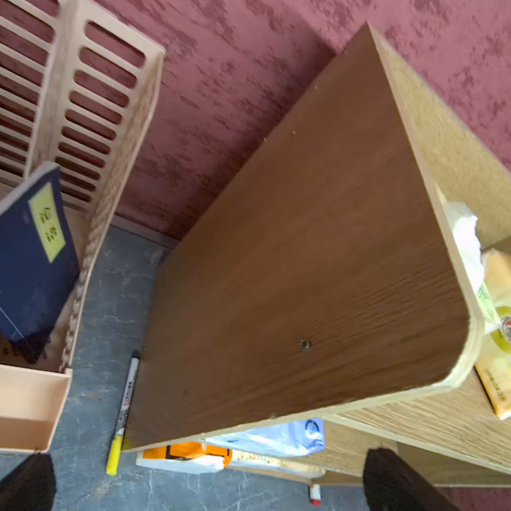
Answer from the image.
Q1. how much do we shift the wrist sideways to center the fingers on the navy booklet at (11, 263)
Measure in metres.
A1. 0.188 m left

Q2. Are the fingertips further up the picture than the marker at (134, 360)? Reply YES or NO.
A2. NO

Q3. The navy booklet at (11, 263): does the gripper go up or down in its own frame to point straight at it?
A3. down

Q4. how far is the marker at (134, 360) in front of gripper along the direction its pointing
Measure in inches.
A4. 11.8 in

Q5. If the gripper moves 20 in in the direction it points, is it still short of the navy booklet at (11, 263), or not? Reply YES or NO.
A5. NO

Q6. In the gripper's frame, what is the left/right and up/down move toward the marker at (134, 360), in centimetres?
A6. 10.6 cm left, 20.8 cm down

